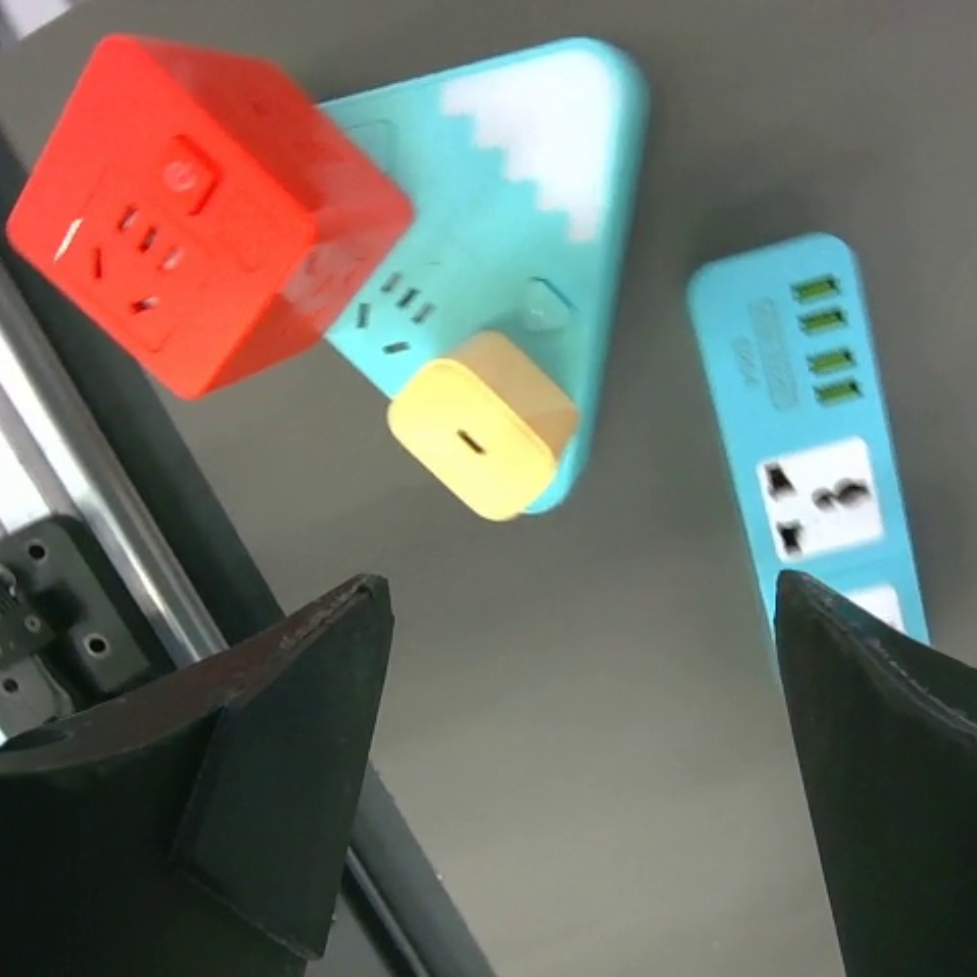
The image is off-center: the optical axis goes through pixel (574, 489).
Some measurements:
Assuming camera axes x right, y down, z forward, what's the position vector of the red cube socket with respect to the gripper fingertips, in millimeters?
Answer: (-85, -82, 24)
Give the position of the small yellow two-prong plug in the camera frame (x right, y down, z forward), in millimeters.
Answer: (-24, -19, 200)
